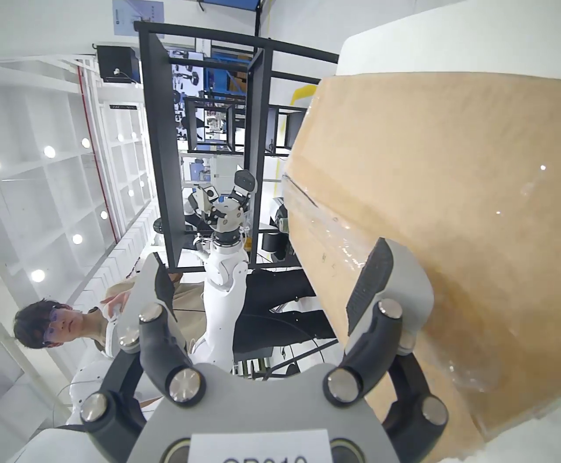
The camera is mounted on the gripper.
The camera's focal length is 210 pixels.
please estimate depth for the box at (438,166)
Write numbers in words.
Twelve centimetres
Can you tell how far the surface at (426,290) is from the camera? Write numbers in words.
Seven centimetres
Where along the depth axis is the surface at (316,377), counting from the camera? Write numbers in words.
Six centimetres
i need the depth for the surface at (278,293)
Write numbers in words.
Ninety-five centimetres
distance camera the surface at (192,141)
Write numbers in words.
One hundred forty-four centimetres
Taking 10 centimetres as the threshold, is the surface at (369,159) beyond it from the camera?
Yes
hey which is further back, the surface at (404,402) or the surface at (44,176)
The surface at (44,176)
